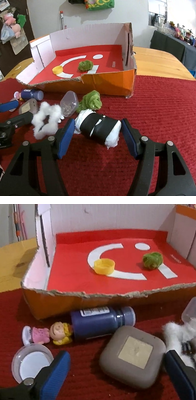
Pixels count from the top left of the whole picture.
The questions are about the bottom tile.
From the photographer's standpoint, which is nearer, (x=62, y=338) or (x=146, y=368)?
(x=146, y=368)

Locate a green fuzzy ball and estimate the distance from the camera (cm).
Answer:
[152, 259], 20.7 cm

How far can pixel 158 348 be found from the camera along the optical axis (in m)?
0.108

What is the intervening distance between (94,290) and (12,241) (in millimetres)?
1326

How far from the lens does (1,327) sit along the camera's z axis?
0.148 meters

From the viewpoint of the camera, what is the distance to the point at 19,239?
98.9 centimetres

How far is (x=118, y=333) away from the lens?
0.120 m

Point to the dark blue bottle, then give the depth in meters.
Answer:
[102, 322], 0.125 meters

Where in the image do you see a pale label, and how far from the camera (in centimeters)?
(133,360), 10.2 centimeters

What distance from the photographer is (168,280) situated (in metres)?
0.196

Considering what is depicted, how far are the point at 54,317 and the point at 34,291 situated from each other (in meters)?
0.045

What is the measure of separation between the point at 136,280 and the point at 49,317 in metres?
0.122

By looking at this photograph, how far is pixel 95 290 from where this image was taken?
0.178m

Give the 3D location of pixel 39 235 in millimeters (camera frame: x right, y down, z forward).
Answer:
(-86, -96, 182)

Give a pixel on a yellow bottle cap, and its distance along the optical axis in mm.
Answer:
(104, 266), 211 mm

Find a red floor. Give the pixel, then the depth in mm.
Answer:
(73, 277), 203 mm

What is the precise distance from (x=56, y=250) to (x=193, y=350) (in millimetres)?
283

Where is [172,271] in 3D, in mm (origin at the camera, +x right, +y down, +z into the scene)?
(122, -54, 217)

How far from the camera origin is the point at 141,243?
0.977 ft

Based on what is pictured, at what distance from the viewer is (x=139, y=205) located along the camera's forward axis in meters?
0.257

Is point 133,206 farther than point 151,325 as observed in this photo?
Yes
